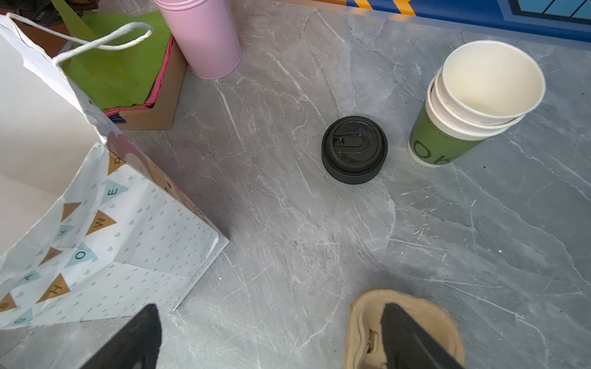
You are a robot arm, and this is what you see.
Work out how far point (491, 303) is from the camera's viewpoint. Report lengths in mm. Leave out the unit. 341
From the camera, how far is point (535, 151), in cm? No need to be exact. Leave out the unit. 40
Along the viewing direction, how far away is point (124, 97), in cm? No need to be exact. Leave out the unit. 40
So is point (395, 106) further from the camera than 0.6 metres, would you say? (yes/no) No.
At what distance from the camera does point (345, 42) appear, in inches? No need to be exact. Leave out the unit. 19
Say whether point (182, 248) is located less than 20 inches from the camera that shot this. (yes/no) Yes.
